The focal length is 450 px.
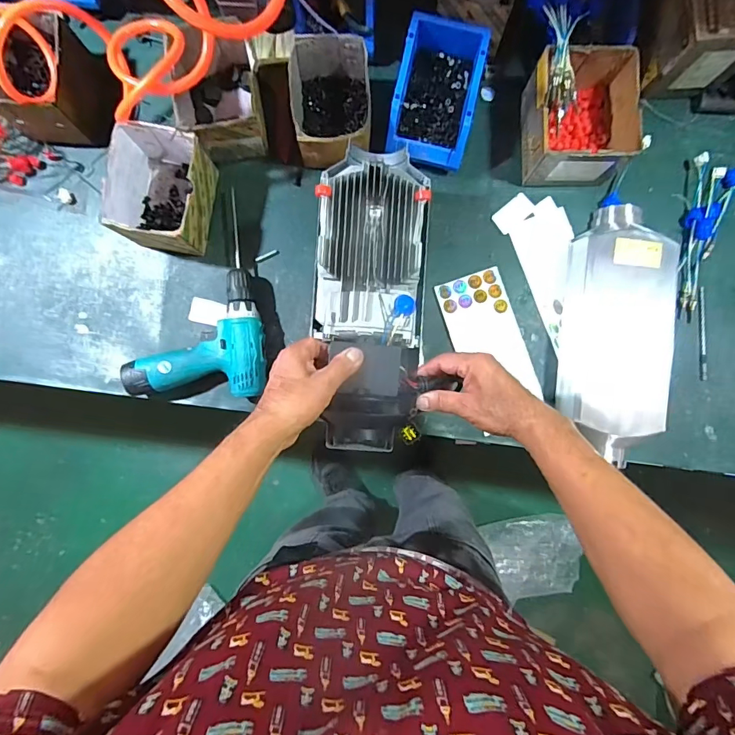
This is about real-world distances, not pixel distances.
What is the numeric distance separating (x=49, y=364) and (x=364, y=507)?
77.4 centimetres

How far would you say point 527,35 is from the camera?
2.312ft

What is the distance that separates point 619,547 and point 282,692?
0.926 feet

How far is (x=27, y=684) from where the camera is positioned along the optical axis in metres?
0.273

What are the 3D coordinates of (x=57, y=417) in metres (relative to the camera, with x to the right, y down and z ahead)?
(-0.958, 0.156, 1.432)

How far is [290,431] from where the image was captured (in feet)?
1.482

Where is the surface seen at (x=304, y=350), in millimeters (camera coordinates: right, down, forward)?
(-68, -19, 500)

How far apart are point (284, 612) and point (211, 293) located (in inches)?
21.35

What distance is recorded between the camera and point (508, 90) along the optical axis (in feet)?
2.297

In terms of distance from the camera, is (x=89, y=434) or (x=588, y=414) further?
(x=89, y=434)

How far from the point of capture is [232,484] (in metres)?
0.398

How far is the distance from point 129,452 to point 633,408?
1.441m

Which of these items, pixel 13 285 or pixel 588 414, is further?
pixel 13 285

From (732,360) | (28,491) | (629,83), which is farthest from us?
(28,491)

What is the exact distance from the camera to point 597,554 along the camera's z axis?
37.8cm

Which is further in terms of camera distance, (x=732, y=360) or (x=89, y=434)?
(x=89, y=434)

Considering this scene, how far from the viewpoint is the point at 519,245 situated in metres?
0.699

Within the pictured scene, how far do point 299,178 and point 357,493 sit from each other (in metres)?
0.826

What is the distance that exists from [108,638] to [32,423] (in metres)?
1.404

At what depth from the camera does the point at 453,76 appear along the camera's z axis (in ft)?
2.248

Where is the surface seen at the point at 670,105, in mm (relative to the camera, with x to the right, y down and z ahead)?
(474, -409, 688)

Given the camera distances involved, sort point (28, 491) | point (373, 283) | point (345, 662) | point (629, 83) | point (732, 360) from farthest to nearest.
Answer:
point (28, 491) → point (732, 360) → point (629, 83) → point (373, 283) → point (345, 662)

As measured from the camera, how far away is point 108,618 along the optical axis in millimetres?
311
